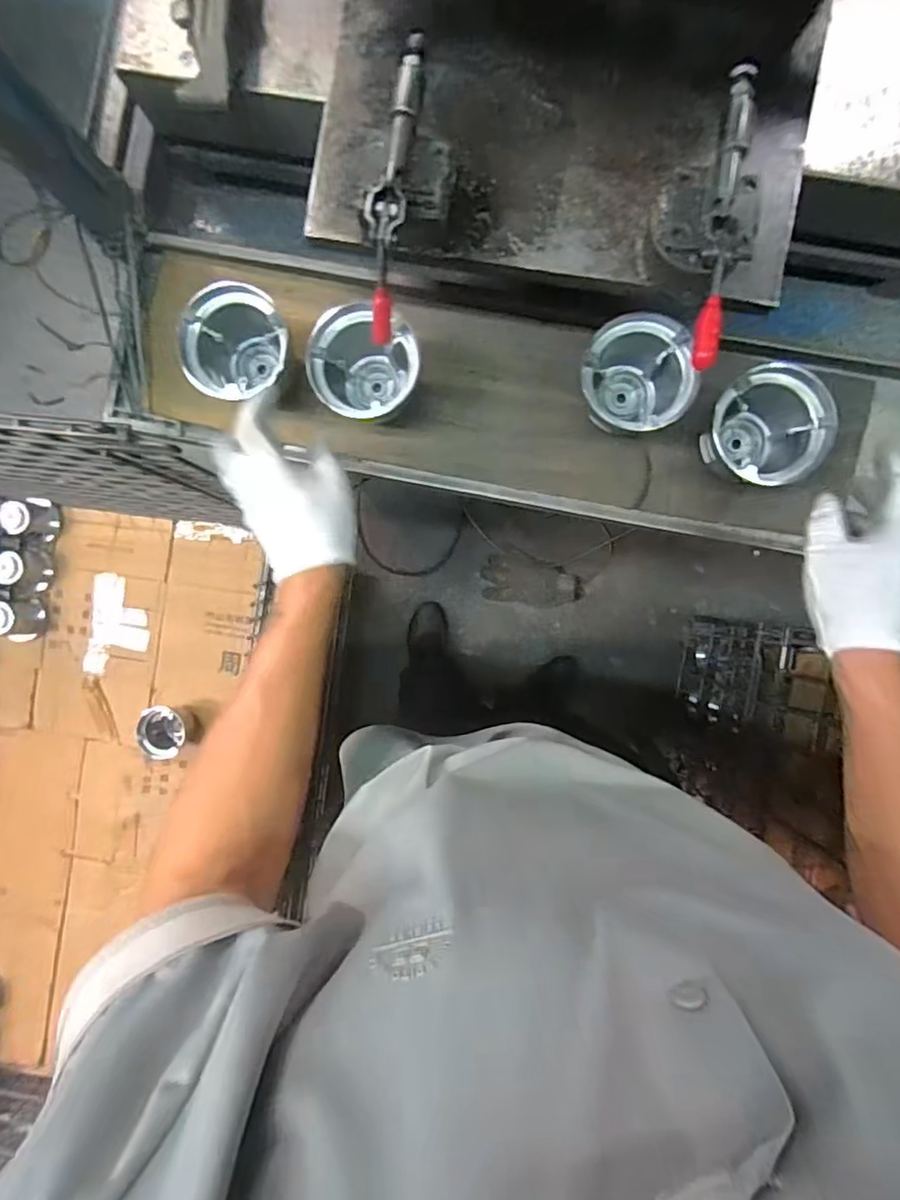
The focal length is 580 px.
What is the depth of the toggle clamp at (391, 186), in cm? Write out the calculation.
Endpoints: (413, 31), (373, 344)
True span ≈ 20.5 cm
Span in the image = √((413 − 373)² + (344 − 31)²) = 316 px
Depth = focal length × true span / span in the image = 580 × 20.5 / 316 = 37.6 cm
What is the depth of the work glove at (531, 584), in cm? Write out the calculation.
Endpoints: (479, 575), (584, 589)
True span ≈ 24.7 cm
Span in the image = √((584 − 479)² + (589 − 575)²) = 106 px
Depth = focal length × true span / span in the image = 580 × 24.7 / 106 = 135.2 cm
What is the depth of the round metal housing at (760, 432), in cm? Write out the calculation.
Endpoints: (700, 435), (837, 435)
True span ≈ 11.9 cm
Span in the image = 837 − 700 = 137 px
Depth = focal length × true span / span in the image = 580 × 11.9 / 137 = 50.4 cm
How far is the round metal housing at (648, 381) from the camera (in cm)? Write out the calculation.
Endpoints: (640, 312), (640, 434)
True span ≈ 10.8 cm
Span in the image = 434 − 312 = 122 px
Depth = focal length × true span / span in the image = 580 × 10.8 / 122 = 51.3 cm
